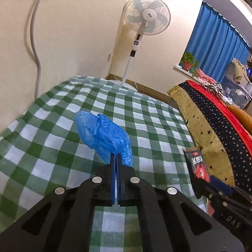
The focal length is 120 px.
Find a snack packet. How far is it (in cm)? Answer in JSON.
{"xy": [197, 162], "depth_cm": 14.9}
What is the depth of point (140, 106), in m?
0.40
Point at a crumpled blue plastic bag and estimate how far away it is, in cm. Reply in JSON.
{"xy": [103, 136], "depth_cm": 12.5}
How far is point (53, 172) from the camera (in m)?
0.16
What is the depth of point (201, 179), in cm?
12.2
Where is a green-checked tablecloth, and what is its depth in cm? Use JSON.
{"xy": [42, 155], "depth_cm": 17.1}
